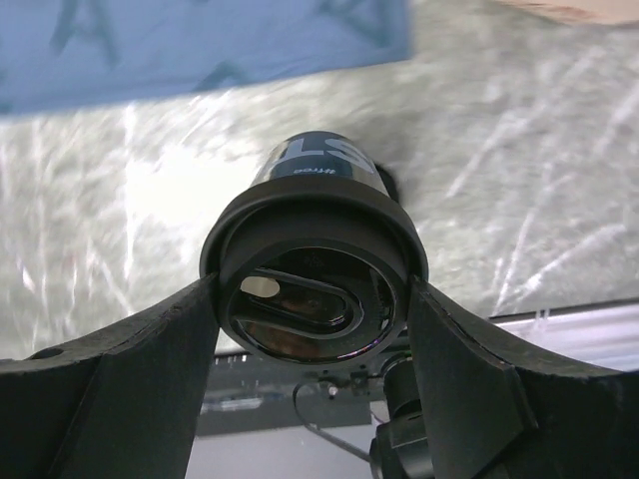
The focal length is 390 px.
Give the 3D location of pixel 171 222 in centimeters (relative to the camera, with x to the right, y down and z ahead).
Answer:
(-14.0, -1.4, 35.3)

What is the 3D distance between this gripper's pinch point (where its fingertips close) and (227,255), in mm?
34

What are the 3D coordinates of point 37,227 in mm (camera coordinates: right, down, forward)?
(-265, -9, 355)

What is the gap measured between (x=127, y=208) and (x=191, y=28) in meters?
0.162

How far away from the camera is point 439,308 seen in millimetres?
108

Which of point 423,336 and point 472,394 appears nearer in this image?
point 472,394

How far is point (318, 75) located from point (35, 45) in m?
0.209

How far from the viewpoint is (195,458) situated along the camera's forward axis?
0.492 metres

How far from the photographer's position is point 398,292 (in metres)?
0.136

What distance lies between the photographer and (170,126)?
1.035ft

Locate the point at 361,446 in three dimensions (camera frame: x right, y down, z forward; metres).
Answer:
(0.043, 0.259, 0.483)

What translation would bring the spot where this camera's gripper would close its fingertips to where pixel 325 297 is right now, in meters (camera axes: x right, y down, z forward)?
(0.005, 0.004, -0.006)

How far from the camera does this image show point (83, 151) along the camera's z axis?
1.063ft

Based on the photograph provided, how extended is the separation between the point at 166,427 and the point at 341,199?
0.266 feet

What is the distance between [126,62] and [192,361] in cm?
26.6

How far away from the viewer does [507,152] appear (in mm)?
326

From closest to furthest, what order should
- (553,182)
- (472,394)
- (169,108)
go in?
(472,394) → (169,108) → (553,182)

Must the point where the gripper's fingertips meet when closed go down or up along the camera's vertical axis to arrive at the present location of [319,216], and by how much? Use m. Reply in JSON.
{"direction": "up", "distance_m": 0.025}

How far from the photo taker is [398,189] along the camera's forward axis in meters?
0.340

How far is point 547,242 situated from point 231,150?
29.8 cm

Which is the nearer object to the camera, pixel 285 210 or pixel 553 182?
pixel 285 210

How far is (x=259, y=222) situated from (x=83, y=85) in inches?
10.24

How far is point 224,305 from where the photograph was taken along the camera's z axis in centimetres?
13.6

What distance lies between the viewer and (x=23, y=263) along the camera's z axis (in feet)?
1.219

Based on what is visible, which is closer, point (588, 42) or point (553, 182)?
point (588, 42)

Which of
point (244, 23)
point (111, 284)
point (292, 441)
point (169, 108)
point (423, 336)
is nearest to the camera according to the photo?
point (423, 336)

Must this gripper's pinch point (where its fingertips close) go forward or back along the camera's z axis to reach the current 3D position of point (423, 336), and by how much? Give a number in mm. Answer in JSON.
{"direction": "back", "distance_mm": 28}
